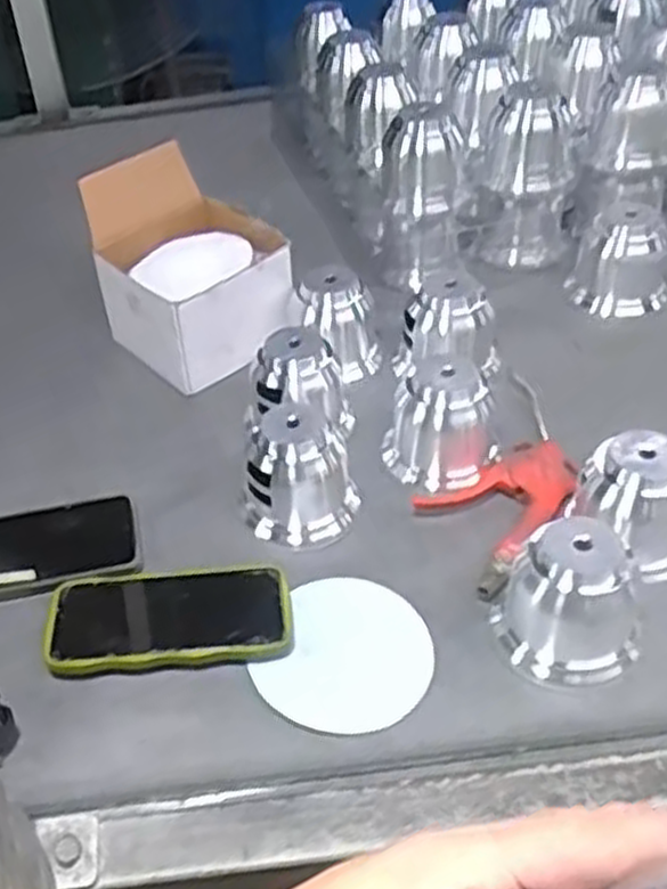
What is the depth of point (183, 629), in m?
0.621
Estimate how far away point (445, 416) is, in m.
0.672
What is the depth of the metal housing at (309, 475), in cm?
68.4
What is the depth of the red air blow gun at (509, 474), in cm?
68.6
